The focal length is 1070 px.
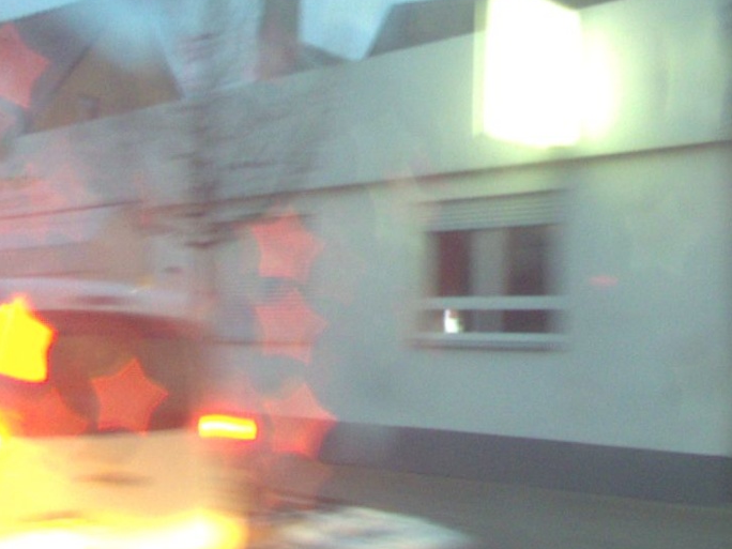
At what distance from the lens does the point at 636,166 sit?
10.3 meters

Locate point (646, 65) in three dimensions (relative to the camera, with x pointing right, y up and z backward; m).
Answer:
(2.64, 1.91, -10.20)

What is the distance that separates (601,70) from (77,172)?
367 inches

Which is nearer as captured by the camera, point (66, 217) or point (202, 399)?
point (202, 399)

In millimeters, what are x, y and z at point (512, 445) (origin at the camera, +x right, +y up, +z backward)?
(1511, -1729, -11072)

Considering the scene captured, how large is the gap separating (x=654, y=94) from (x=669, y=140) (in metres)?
0.46

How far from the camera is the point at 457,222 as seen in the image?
1179 cm

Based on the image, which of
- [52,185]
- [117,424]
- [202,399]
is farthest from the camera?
[52,185]

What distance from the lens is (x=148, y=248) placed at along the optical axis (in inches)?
611

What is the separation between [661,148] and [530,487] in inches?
139

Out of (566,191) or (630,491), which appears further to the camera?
(566,191)

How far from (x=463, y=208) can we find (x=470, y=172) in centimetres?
38

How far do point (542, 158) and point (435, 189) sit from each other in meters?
1.43

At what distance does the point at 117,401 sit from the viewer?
4870 mm

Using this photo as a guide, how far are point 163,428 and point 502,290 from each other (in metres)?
6.93

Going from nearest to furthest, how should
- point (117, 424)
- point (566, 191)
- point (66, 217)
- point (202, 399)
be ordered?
1. point (117, 424)
2. point (202, 399)
3. point (566, 191)
4. point (66, 217)

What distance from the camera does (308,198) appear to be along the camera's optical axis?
43.8 ft

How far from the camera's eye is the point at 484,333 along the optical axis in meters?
11.6

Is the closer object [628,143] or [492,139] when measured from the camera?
[628,143]

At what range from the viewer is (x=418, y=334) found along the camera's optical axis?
12.1 m

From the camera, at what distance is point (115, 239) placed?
15.2 meters

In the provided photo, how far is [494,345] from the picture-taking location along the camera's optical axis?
11.3m

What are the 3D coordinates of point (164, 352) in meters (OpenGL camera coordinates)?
(-0.98, -0.37, -5.12)
